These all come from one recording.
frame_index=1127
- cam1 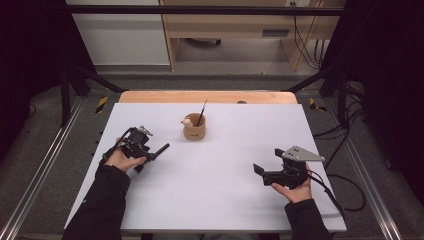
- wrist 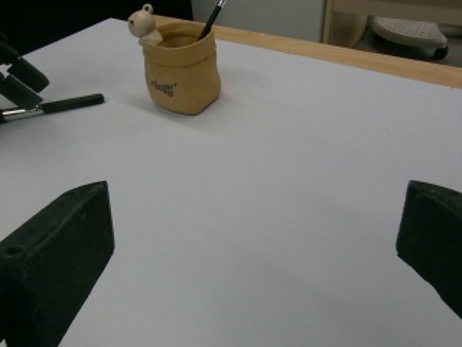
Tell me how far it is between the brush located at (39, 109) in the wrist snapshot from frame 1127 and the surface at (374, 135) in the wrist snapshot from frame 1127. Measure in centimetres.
37.9 cm.
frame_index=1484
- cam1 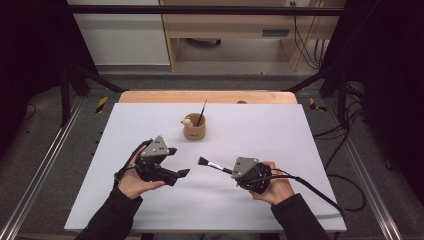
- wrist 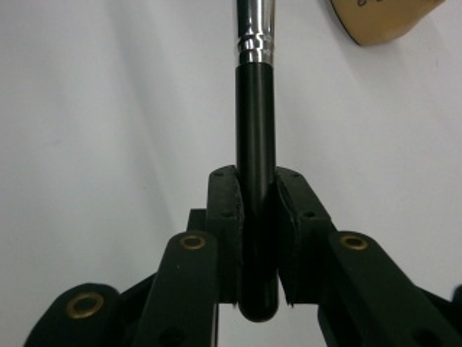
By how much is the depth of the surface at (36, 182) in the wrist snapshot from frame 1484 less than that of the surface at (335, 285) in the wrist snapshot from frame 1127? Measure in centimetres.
3.7 cm.
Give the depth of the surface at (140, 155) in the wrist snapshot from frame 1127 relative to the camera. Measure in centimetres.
30.5 cm.
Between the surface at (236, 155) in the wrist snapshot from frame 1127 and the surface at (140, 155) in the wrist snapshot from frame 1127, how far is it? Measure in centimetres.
9.4 cm.
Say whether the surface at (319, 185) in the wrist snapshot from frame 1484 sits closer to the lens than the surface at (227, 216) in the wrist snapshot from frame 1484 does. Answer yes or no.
No.
